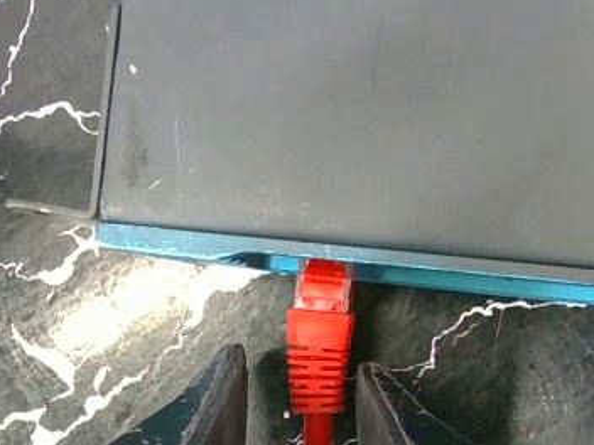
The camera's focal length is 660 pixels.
<question>Do you know how far the fingertips are from the ribbed boot located at (321, 336) (centimeters)?</question>
<answer>~1.6 cm.</answer>
